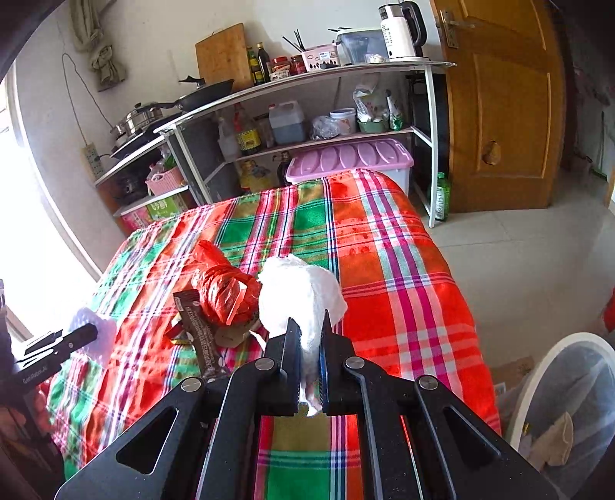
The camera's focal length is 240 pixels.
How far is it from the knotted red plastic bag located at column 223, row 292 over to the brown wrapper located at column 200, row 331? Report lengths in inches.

1.8

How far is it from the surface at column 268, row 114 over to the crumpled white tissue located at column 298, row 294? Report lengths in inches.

46.2

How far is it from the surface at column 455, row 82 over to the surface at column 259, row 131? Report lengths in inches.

37.8

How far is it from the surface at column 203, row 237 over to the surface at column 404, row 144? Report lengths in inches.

45.3

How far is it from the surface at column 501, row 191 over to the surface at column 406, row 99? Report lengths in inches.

26.9

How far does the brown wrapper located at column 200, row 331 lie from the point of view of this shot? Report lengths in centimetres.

18.4

